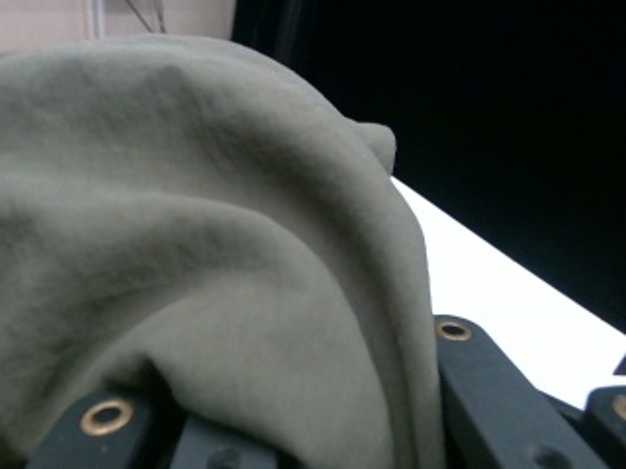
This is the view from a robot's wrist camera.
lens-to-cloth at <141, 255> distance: 67 millimetres
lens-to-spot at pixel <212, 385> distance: 60 millimetres
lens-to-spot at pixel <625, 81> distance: 878 millimetres
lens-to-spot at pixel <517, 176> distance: 1069 millimetres
